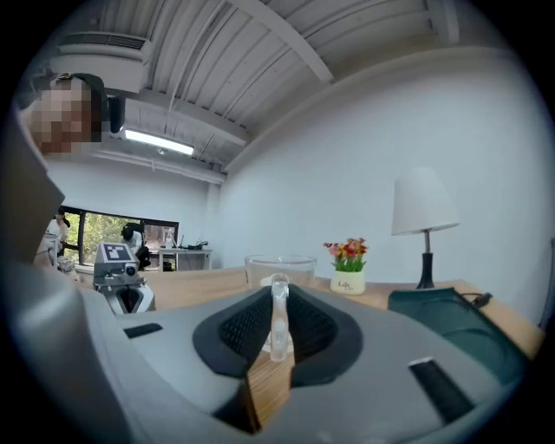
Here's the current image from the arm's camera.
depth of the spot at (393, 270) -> 73.4 centimetres
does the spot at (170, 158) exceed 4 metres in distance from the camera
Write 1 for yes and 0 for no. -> 0
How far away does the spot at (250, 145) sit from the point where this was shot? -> 213.8 centimetres
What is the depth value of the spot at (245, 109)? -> 176.0 centimetres
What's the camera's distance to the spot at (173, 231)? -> 260.9 centimetres
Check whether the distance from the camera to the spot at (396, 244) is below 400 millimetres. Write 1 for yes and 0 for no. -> 0
